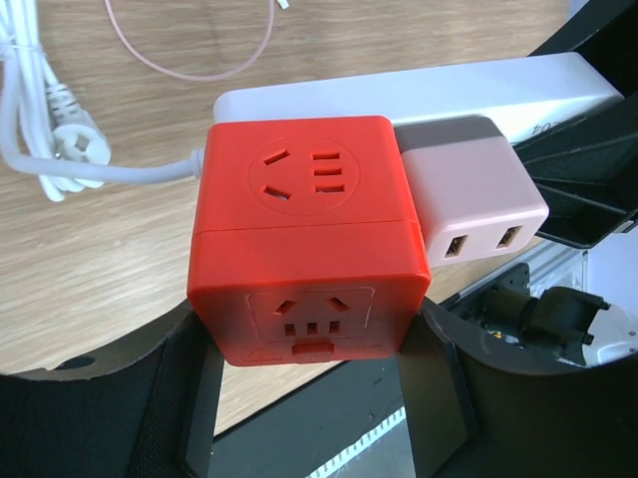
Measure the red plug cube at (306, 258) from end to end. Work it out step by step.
Physical span ≈ 7.5 cm
Edge pixels: (300, 119), (312, 362)
Apparent span = √((312 − 300)² + (362 − 119)²) = 243 px
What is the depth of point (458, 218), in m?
0.112
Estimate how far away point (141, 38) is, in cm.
28.6
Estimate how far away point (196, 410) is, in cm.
10.3
